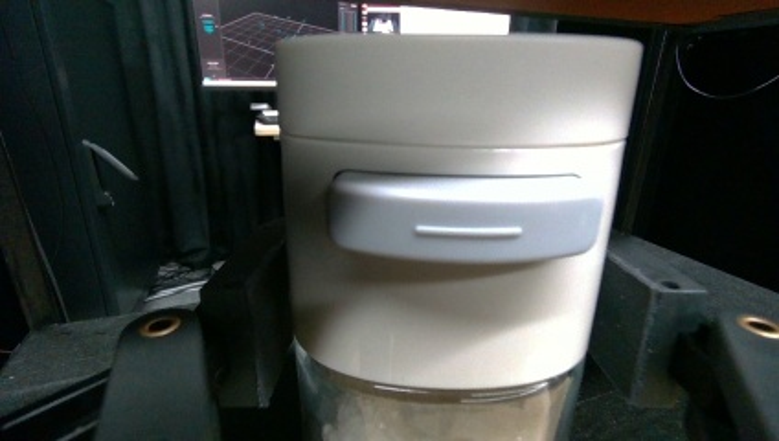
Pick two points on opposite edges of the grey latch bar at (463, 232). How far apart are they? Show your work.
True size: about 1.1 cm
Opposite edges: (463, 264), (465, 177)
Apparent size = sqrt((465 - 463)^2 + (264 - 177)^2) = 87 px
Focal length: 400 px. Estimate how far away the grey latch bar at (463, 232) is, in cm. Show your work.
Depth = focal length * true size / apparent size = 400 * 1.1 / 87 = 5.1 cm
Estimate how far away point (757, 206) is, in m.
1.073
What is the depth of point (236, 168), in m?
1.731
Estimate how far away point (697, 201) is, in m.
1.209
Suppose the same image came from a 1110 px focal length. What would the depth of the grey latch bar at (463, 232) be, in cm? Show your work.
Depth = focal length * true size / apparent size = 1110 * 1.1 / 87 = 14.0 cm
